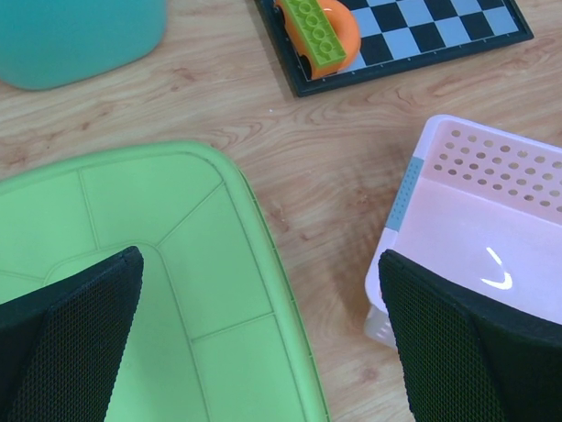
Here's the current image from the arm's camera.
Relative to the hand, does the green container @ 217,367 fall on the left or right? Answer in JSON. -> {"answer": "left"}
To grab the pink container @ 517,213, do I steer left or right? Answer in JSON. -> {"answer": "right"}
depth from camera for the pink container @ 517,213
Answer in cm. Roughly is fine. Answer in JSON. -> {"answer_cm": 43}
